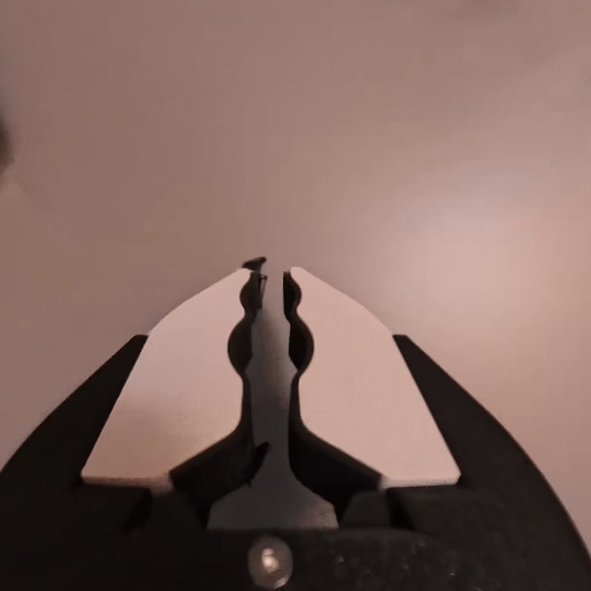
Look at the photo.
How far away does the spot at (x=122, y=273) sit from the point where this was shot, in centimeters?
17.6 centimeters

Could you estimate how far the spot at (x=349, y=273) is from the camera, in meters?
0.178 meters

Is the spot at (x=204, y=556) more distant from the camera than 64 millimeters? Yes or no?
no

